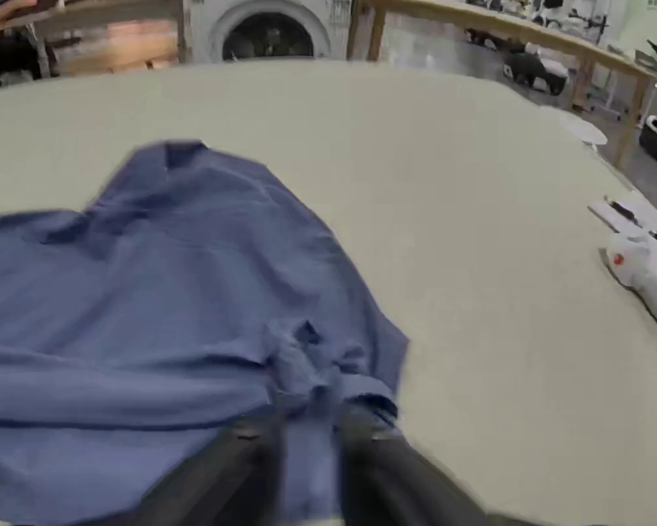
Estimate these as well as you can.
what is distance of the spot at (597, 464) to the camera
Reply in plain English.
Answer: Roughly 0.194m from the viewpoint.
What depth would a depth sensor at the camera report for the spot at (427, 406)? Reply in plain English.
Answer: About 0.229m from the camera.
Can you tell if the spot at (608, 199) is closer to the camera than the spot at (626, 165)?
Answer: yep
